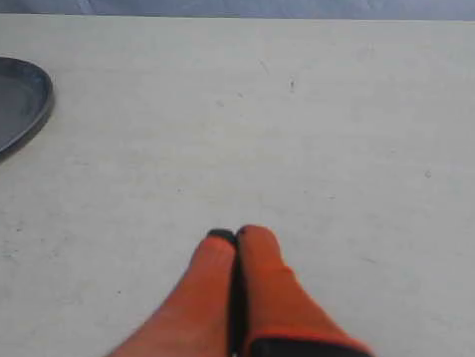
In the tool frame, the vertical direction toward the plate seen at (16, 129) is down.
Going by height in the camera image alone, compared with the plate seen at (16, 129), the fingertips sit lower.
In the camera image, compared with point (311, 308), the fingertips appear higher.
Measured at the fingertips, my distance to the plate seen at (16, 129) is 43.0 cm.
